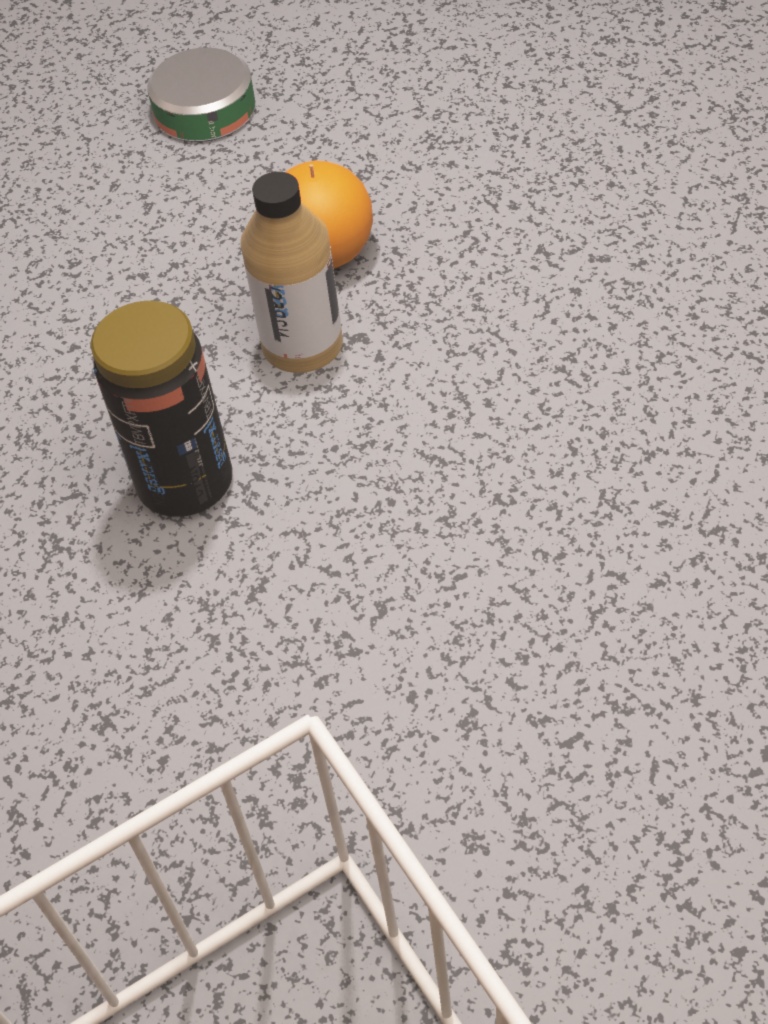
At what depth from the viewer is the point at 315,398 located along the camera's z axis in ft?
3.248

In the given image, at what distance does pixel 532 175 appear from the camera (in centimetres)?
111.0

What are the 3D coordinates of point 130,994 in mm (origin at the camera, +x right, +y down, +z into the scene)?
(-132, 251, 743)

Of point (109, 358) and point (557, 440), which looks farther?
point (557, 440)

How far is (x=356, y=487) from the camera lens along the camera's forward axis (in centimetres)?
94.1

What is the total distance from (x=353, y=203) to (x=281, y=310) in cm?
11.4

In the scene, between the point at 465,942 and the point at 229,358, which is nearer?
the point at 465,942

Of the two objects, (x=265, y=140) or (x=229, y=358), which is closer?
(x=229, y=358)

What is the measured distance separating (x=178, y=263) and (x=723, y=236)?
0.408 metres

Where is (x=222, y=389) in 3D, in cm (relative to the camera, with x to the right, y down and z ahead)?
(-11.3, -8.6, 100.1)

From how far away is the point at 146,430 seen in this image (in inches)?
33.83

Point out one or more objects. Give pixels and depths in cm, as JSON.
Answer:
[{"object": "jar", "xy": [162, 407], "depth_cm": 84.4}, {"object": "bottle", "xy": [291, 277], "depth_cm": 93.1}]

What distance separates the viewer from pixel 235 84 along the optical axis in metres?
1.149

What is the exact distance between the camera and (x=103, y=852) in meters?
0.621

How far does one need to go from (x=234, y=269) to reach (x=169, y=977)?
1.757ft

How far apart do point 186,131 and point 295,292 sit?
28.4 cm

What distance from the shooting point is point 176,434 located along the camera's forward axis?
86.6cm

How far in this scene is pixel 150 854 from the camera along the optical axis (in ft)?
2.618
